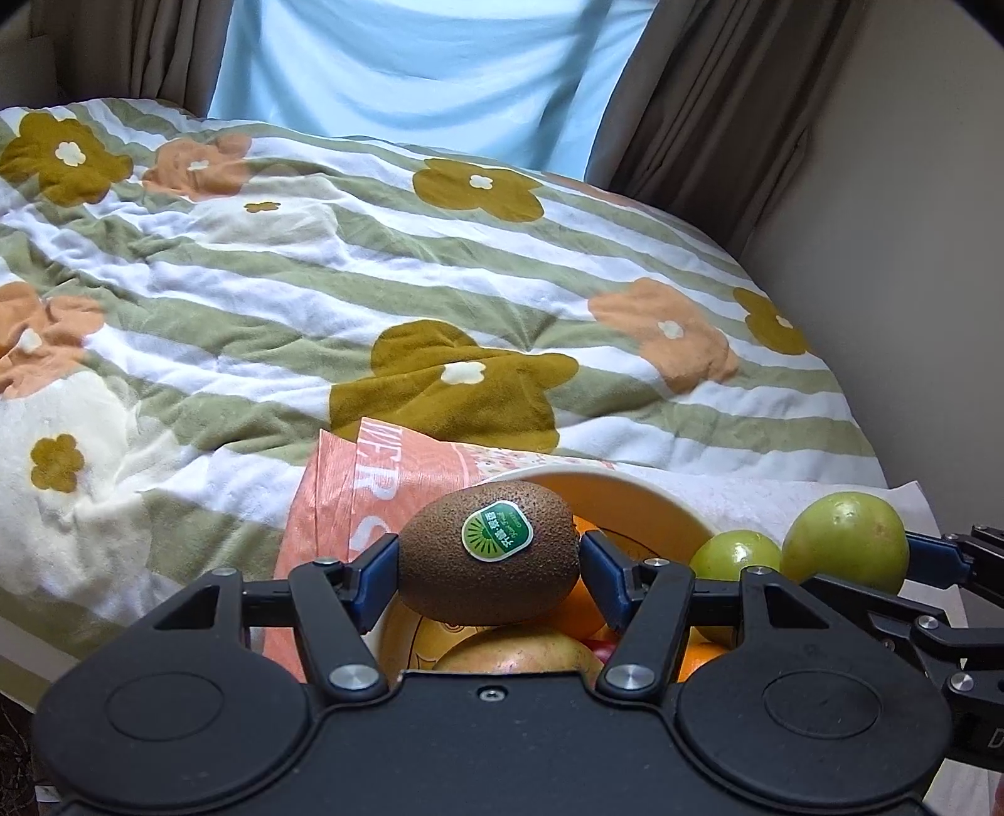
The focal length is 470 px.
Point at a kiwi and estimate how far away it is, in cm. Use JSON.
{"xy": [489, 553], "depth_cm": 13.2}
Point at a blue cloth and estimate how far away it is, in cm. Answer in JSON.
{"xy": [507, 80], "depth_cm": 102.7}
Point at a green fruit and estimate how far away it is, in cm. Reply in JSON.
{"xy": [848, 536], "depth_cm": 11.3}
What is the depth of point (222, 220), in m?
0.604
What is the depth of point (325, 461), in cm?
22.2
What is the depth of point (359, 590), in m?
0.107
